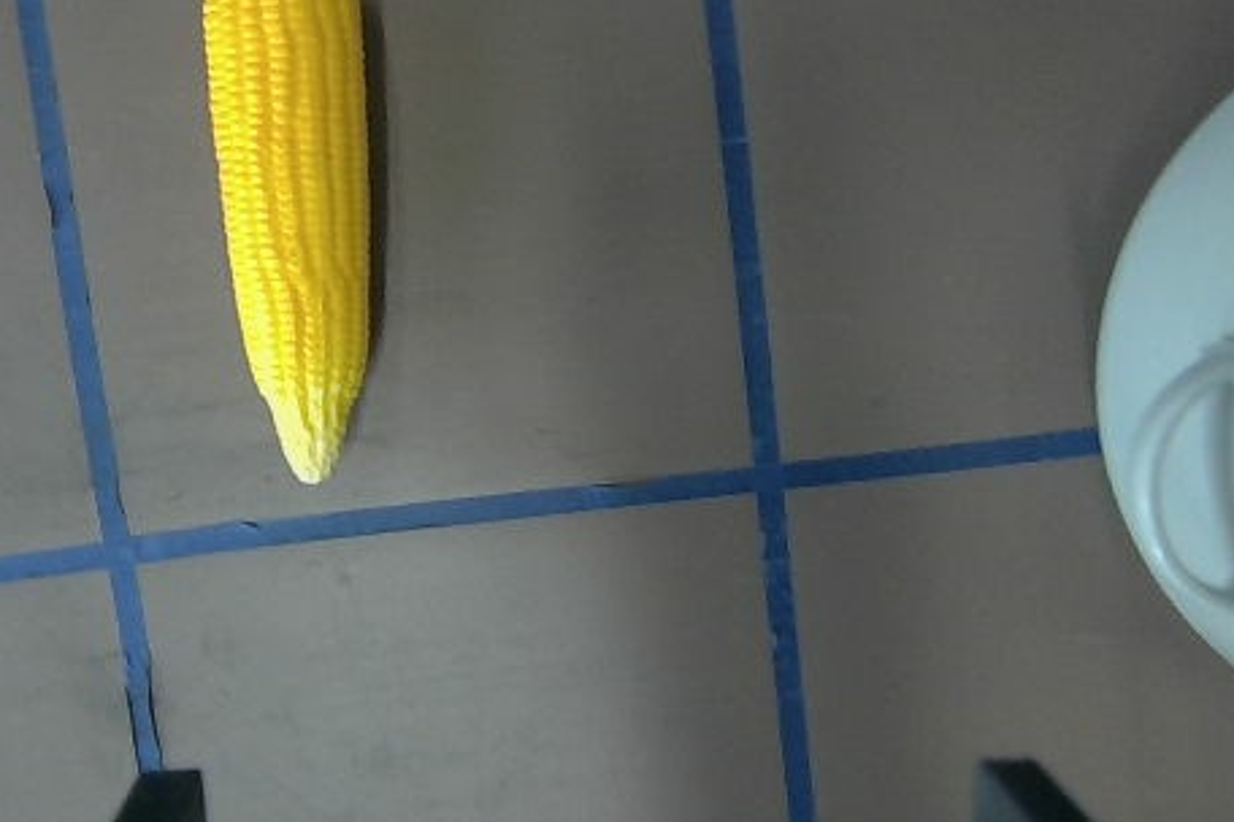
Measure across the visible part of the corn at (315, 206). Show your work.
True size: about 4.7 cm
Edge pixels: (226, 213), (369, 202)
Size in the image = sqrt((369 - 226)^2 + (213 - 202)^2) = 143 px
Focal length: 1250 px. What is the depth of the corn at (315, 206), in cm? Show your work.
Distance = focal length * true size / size in the image = 1250 * 4.7 / 143 = 41.1 cm
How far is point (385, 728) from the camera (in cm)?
46.6
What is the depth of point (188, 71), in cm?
44.4
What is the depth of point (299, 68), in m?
0.399
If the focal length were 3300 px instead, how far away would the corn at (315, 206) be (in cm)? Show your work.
Distance = focal length * true size / size in the image = 3300 * 4.7 / 143 = 108.5 cm
